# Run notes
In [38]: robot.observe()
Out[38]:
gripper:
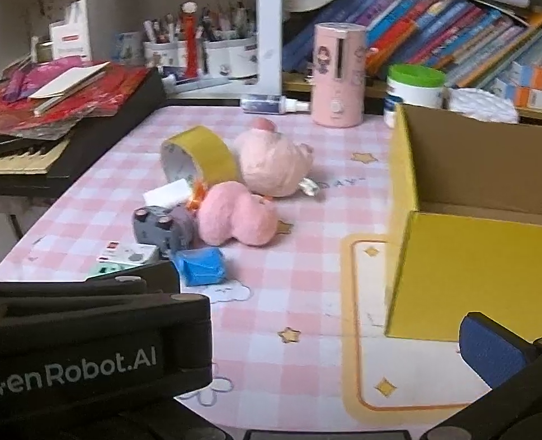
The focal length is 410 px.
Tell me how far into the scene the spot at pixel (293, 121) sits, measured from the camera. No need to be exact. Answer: 675 millimeters
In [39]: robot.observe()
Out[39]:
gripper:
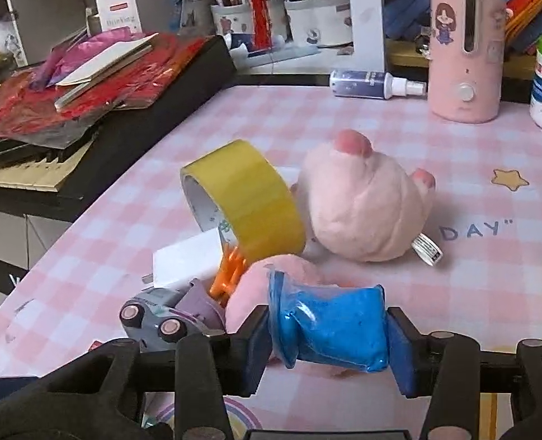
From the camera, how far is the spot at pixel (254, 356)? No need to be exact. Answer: 102 millimeters
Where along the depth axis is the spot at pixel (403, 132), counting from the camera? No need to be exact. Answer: 411 millimeters
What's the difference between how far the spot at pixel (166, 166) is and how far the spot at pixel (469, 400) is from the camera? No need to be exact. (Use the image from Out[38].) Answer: 221 millimeters
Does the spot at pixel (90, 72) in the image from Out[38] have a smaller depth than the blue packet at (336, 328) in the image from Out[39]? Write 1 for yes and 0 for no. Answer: 0
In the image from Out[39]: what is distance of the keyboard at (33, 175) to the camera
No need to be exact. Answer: 449 millimeters
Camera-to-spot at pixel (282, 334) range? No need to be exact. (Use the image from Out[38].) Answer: 315 millimeters
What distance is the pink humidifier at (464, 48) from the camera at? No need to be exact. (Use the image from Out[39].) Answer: 358 millimeters
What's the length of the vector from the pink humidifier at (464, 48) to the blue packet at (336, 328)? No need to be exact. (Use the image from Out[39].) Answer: 354 millimeters
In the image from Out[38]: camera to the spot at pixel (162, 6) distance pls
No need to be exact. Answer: 932 millimeters
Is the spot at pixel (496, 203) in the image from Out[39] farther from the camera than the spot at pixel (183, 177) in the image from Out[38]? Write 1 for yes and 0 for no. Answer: 0
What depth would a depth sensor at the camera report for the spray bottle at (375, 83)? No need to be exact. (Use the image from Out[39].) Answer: 469 millimeters
